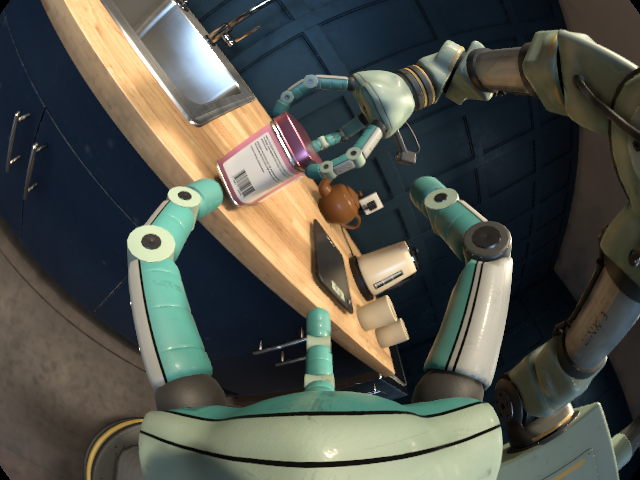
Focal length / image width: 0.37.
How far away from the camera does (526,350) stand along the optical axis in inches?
52.50

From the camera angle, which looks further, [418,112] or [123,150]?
[418,112]

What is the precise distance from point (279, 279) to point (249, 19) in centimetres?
84.5

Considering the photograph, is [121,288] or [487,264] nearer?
[487,264]

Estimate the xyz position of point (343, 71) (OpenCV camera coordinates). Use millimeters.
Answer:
(81, -580, 668)

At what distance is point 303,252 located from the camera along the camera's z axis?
484 mm

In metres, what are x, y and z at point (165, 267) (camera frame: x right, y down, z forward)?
(-0.047, 0.008, 0.061)

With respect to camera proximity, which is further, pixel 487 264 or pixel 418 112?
pixel 418 112

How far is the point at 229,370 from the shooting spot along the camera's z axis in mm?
728

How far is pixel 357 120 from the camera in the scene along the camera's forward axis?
301mm

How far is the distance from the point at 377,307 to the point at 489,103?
0.97 meters

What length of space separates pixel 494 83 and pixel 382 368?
2.556 ft

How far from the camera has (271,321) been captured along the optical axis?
0.52m

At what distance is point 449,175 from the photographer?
36.86 inches

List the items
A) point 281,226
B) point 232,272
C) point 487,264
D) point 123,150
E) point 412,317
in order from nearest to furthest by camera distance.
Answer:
point 487,264 → point 123,150 → point 232,272 → point 281,226 → point 412,317

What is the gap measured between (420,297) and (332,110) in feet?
4.26

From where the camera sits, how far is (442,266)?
1.34 meters

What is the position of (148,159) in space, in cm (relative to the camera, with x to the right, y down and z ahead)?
(-21.4, -10.0, 22.8)

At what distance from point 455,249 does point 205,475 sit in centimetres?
9.4

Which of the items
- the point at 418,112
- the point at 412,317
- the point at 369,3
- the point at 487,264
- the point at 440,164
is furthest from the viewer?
the point at 412,317

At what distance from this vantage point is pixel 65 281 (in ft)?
1.36

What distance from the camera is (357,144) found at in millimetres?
244

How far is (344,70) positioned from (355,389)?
48.62 inches
